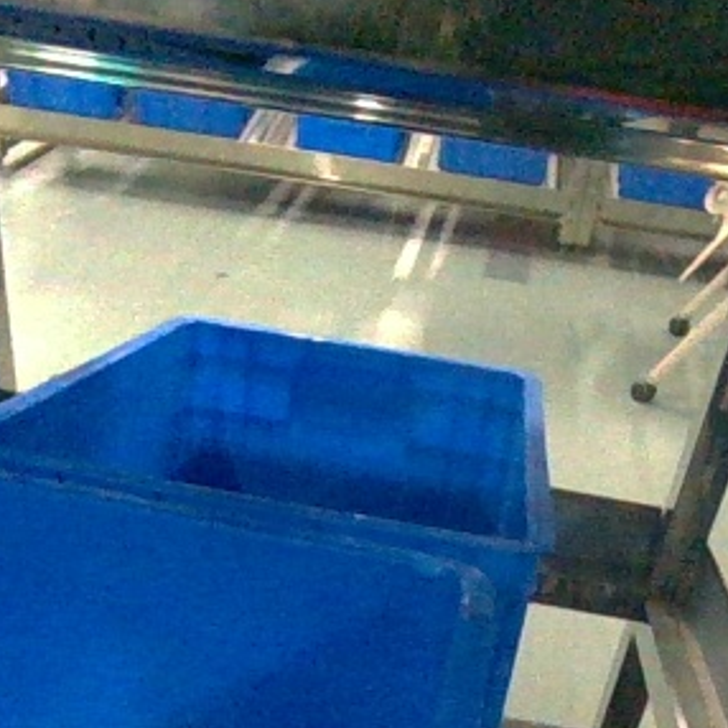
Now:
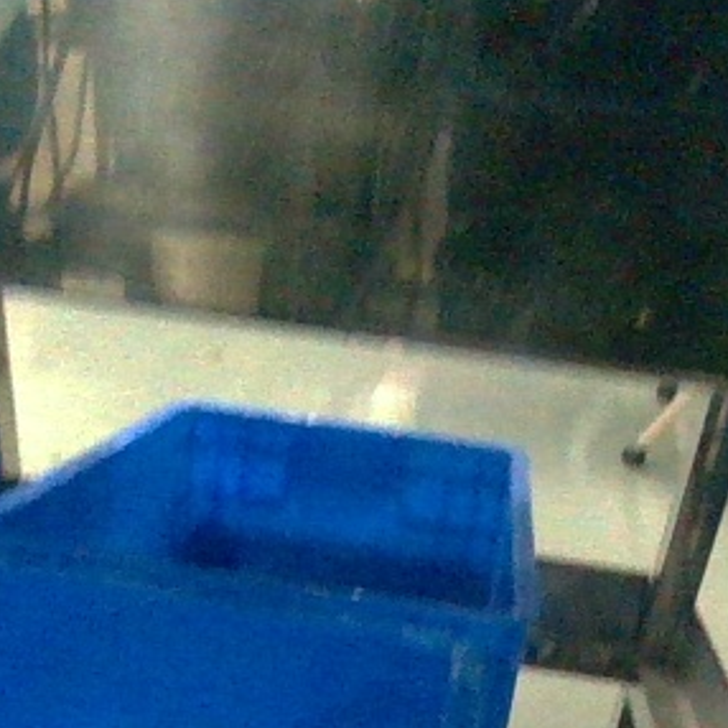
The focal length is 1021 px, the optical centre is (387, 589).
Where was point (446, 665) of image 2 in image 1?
[456, 592]
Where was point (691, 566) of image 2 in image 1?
[705, 501]
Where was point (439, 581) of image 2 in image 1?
[445, 509]
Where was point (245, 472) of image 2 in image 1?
[248, 390]
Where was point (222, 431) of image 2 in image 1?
[225, 347]
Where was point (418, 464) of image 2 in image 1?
[428, 388]
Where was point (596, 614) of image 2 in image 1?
[605, 547]
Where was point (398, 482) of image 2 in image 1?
[405, 406]
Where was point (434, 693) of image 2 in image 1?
[441, 622]
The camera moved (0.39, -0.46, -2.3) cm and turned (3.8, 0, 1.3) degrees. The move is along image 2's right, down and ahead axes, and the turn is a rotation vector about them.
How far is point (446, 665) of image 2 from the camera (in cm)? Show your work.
In image 1: (456, 592)
Lens distortion: small
Without the rotation = (456, 592) rotated by (-3.8, 0, -1.3) degrees = (457, 658)
Shift in x = 457 - 446 = 11 px
Pixels from centre = 457 - 387 = 70 px
Depth = (focal length * move right - pixels from centre * move ahead) / shift = (1021 * 0.39 - 70 * (-2.3)) / 11 = (398.19 - (-161)) / 11 = 559.19 / 11 = 50.8 cm
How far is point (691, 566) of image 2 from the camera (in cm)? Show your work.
In image 1: (705, 501)
Lens distortion: small
Without the rotation = (705, 501) rotated by (-3.8, 0, -1.3) degrees = (703, 562)
Shift in x = 703 - 691 = 12 px
Pixels from centre = 703 - 387 = 316 px
Depth = (focal length * move right - pixels from centre * move ahead) / shift = (1021 * 0.39 - 316 * (-2.3)) / 12 = (398.19 - (-726.8)) / 12 = 1124.99 / 12 = 93.7 cm
